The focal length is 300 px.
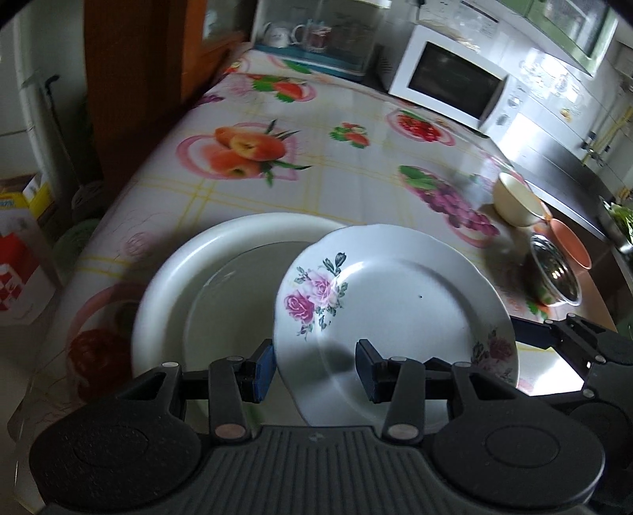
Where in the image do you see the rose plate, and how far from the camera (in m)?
(396, 312), 0.181 m

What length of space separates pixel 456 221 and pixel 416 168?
12.6 cm

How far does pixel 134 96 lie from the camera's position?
461 millimetres

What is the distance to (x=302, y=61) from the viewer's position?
713 mm

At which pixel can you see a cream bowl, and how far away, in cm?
(514, 201), 40.2 cm

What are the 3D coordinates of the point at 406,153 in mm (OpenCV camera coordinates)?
(162, -219, 485)

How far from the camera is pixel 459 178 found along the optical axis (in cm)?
48.8

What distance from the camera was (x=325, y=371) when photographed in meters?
0.151

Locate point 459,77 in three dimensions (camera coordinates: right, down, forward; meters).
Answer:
(0.417, -0.574, 0.643)

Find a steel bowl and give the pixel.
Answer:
(553, 281)

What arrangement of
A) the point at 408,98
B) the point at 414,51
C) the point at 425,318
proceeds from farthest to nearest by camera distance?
the point at 408,98 → the point at 414,51 → the point at 425,318

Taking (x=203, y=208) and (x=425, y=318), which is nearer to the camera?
(x=425, y=318)

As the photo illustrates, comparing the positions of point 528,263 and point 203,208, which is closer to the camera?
point 203,208

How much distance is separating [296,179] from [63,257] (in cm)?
100.0

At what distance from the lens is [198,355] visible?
0.176 meters

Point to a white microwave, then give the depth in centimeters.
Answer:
(446, 86), 67.4 centimeters

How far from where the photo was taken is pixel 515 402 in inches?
2.37

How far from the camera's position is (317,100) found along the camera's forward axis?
0.525 metres

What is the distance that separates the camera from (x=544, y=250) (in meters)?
0.369

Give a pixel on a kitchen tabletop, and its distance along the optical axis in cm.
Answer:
(355, 186), 37.8 cm

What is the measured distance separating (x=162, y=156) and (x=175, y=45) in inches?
11.30

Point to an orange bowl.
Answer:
(569,248)

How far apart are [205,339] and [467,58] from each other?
3.005 ft
